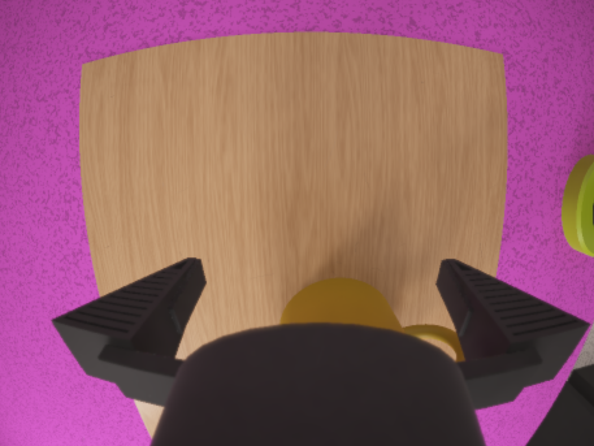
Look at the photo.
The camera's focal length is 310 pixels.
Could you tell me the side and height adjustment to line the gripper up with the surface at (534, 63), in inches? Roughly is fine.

7 right, 4 up

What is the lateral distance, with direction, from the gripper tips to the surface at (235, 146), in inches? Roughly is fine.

2 left

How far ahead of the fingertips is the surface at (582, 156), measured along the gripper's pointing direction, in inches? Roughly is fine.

4

